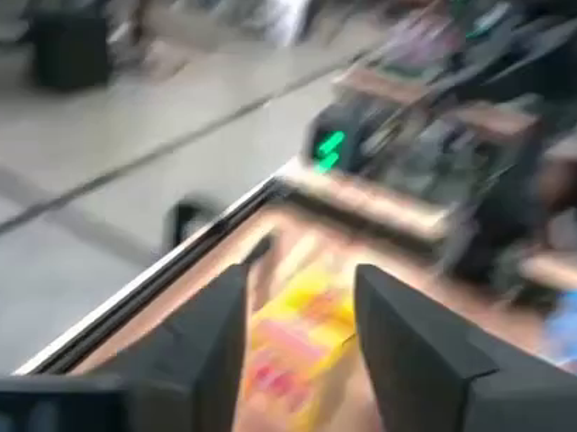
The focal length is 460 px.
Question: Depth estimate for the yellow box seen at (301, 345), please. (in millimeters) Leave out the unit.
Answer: 337

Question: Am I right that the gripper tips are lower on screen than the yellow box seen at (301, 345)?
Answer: no

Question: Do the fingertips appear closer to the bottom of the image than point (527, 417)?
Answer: no

